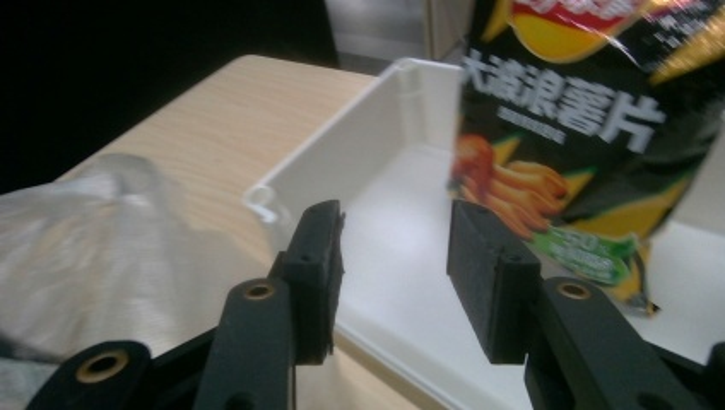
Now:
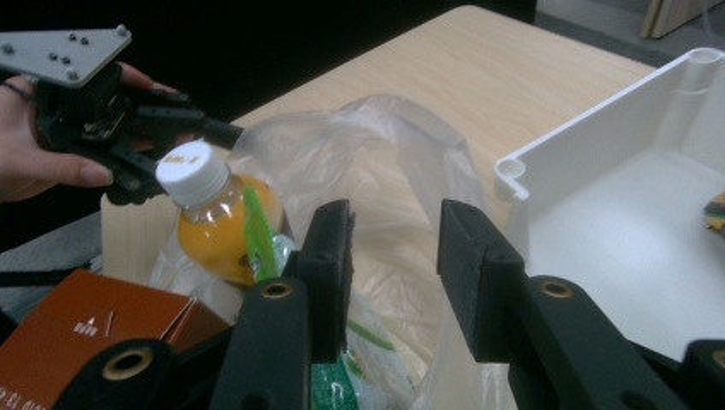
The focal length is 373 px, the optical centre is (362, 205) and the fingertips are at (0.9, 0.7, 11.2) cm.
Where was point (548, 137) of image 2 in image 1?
[290, 159]
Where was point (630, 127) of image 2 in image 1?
[375, 132]
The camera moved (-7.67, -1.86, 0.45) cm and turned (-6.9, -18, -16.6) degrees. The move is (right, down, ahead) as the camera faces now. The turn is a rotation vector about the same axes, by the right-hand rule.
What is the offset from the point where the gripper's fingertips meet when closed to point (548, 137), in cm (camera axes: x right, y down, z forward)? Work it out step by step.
Match in image 1: (290, 159)
Lens distortion: small
With the camera's turn undone = (290, 159) rotated by (6.9, 18, 16.6) degrees = (430, 111)
Disparity in x = 430 - 548 = -118 px
Pixels from centre = 430 - 362 = 68 px
Depth = (focal length × move right - pixels from centre × move ahead) / disparity = (373 × (-7.67) - 68 × 0.45) / (-118) = (-2860.91 - 30.6) / (-118) = -2891.51 / (-118) = 24.5 cm
Right of the camera = (x - centre x) × depth / focal length = (548 - 362) × 24.5 / 373 = 12.2 cm
Down from the camera = (y - centre y) × depth / focal length = (137 - 205) × 24.5 / 373 = -4.5 cm
From the fingertips = (right, down, depth) - fingertips = (12.2, -4.5, 24.5) - (0.9, 0.7, 11.2) = (11.3, -5.2, 13.3) cm
Between the fingers? no
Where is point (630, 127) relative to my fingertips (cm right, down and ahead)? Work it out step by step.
Match in image 1: (375, 132)
Lens distortion: small
With the camera's turn undone = (375, 132) rotated by (6.9, 18, 16.6) degrees = (529, 103)
Disparity in x = 529 - 630 = -101 px
Pixels from centre = 529 - 362 = 167 px
Depth = (focal length × move right - pixels from centre × move ahead) / disparity = (373 × (-7.67) - 167 × 0.45) / (-101) = (-2860.91 - 75.15) / (-101) = -2936.06 / (-101) = 29.1 cm
Right of the camera ≈ 21.1 cm
Down from the camera ≈ -6.2 cm
From the fingertips = (right, down, depth) - fingertips = (21.1, -6.2, 29.1) - (0.9, 0.7, 11.2) = (20.2, -6.9, 17.9) cm
Between the fingers? no
